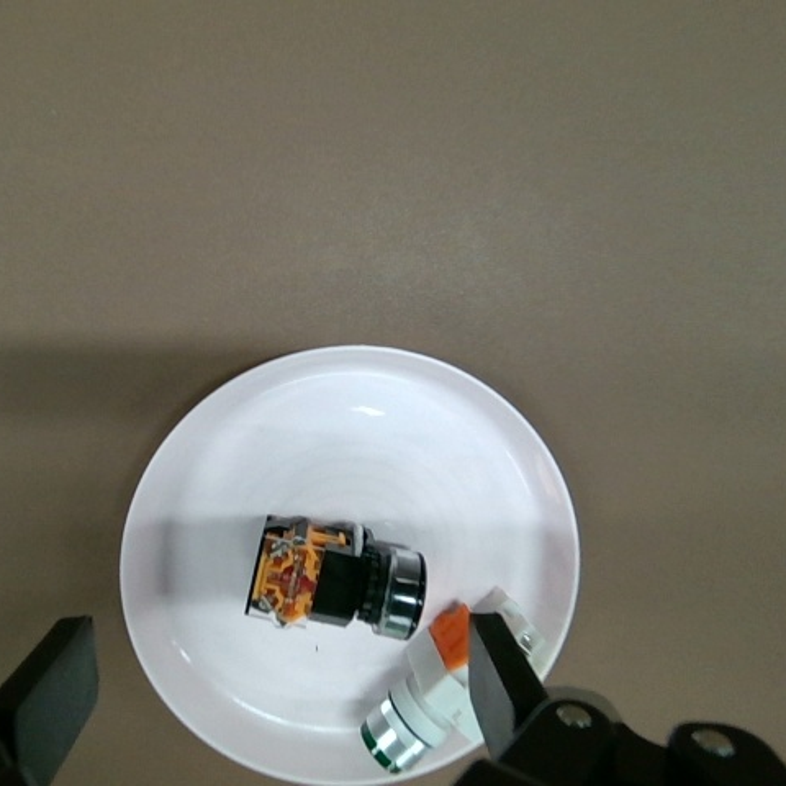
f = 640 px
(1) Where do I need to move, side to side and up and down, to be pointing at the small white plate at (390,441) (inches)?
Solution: 1.6 inches to the right, then 1.1 inches up
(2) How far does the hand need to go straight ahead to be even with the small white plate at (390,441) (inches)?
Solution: 4.0 inches
